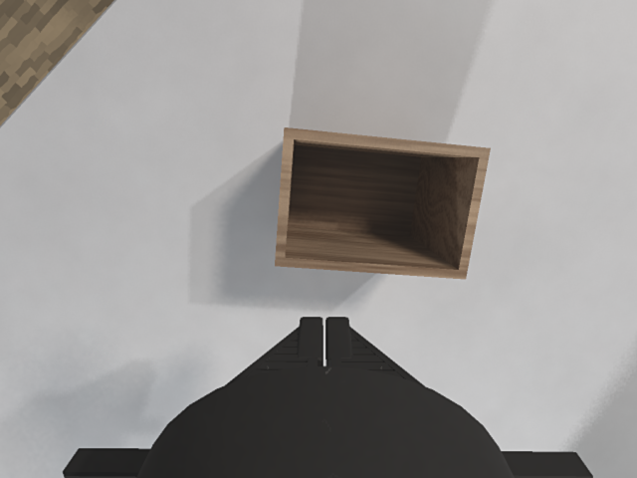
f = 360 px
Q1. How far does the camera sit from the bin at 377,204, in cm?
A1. 25

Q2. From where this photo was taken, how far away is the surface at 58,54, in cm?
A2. 80

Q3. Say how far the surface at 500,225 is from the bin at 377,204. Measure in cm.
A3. 9

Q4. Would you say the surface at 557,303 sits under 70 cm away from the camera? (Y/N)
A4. Y

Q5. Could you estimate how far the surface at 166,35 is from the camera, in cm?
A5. 22

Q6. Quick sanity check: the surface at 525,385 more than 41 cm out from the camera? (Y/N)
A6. N

